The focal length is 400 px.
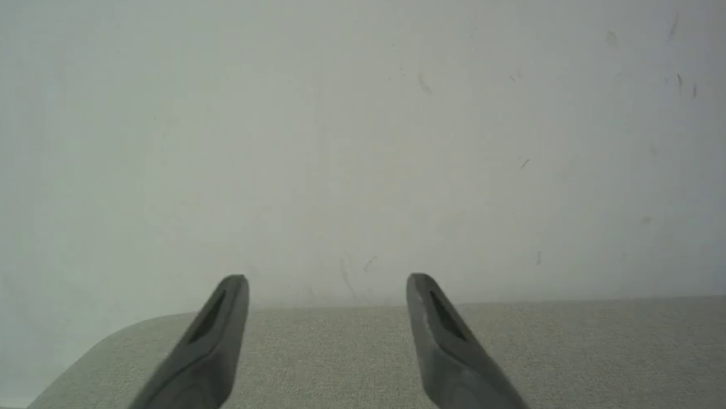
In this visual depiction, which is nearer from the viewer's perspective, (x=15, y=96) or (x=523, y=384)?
(x=523, y=384)

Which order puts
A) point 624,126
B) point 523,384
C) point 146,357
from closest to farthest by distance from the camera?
1. point 523,384
2. point 146,357
3. point 624,126

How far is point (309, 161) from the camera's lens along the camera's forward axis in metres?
0.516

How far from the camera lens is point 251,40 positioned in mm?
466

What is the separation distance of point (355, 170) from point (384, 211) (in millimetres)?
66

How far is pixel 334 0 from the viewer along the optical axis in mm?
445

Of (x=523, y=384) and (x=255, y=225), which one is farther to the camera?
(x=255, y=225)

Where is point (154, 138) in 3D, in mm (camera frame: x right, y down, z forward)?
(-273, -86, 517)

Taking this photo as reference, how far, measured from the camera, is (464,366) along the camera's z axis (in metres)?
0.071

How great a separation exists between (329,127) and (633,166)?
0.361 m

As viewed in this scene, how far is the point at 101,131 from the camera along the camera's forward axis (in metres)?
0.517

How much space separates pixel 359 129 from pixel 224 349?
1.419 feet

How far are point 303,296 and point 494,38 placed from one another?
416 millimetres

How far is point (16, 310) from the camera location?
2.078 feet

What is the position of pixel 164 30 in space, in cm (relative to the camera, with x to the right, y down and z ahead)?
(-23.2, -20.4, 46.7)

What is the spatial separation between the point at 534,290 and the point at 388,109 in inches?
12.41

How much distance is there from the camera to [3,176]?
54.7cm

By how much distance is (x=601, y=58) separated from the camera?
0.446 meters

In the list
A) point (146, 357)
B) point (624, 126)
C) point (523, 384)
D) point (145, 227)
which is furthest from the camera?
point (145, 227)

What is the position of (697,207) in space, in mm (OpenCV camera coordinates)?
(403, 4, 496)

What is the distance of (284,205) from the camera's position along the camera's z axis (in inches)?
21.30

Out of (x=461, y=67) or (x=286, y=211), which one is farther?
(x=286, y=211)

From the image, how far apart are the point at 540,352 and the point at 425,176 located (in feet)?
0.806
